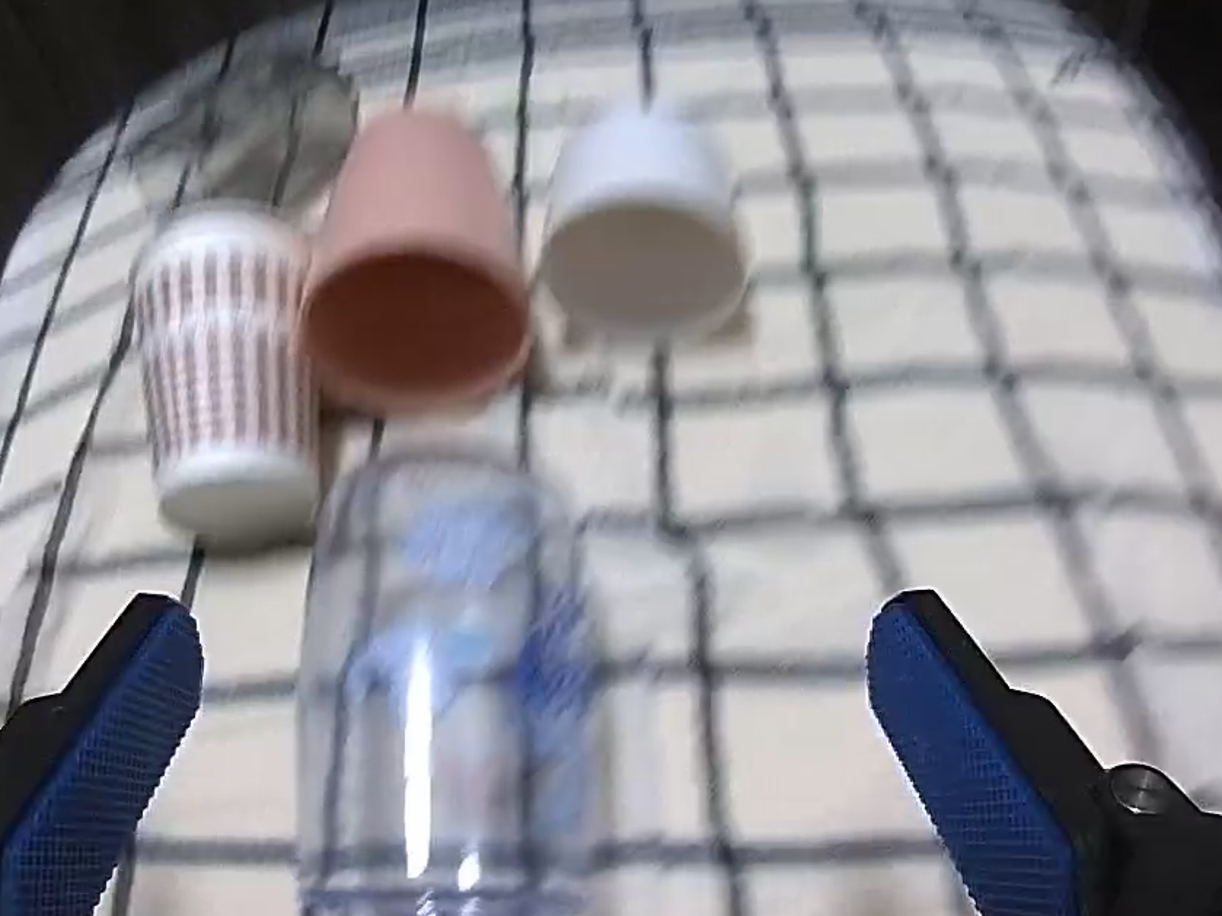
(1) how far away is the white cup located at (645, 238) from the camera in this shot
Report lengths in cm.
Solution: 27.8 cm
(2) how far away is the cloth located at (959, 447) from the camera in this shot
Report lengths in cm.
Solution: 26.0 cm
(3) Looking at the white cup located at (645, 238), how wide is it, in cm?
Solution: 5.8 cm
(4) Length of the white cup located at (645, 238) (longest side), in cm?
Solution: 8.2 cm
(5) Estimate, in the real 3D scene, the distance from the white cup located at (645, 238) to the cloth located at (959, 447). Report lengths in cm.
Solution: 12.0 cm
